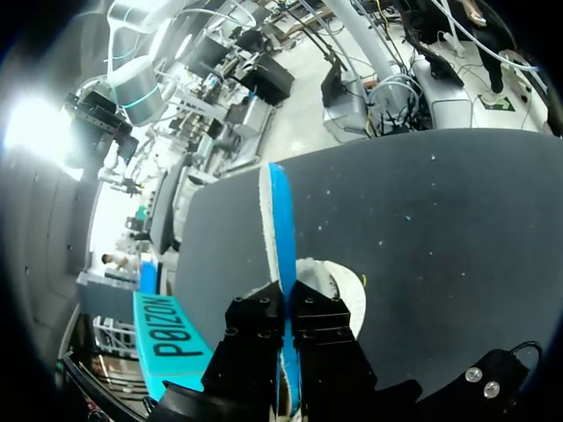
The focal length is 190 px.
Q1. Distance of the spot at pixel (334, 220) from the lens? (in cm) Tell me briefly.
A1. Approximately 19.8 cm.

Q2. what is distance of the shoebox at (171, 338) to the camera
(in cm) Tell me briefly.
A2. About 28.0 cm.

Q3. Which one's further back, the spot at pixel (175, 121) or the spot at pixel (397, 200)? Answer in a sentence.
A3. The spot at pixel (175, 121) is the more distant one.

